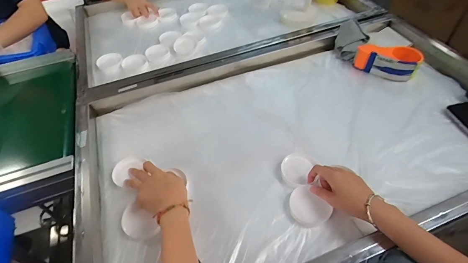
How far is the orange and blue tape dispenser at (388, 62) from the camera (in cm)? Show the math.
Opposite edges: (354, 56), (422, 61)
Real size ≈ 18.9 cm
Size in pixels = sqrt((422 - 354)^2 + (61 - 56)^2) = 68 px
Focal length ≈ 280 px
Depth = focal length * real size / size in pixels = 280 * 18.9 / 68 = 77.8 cm
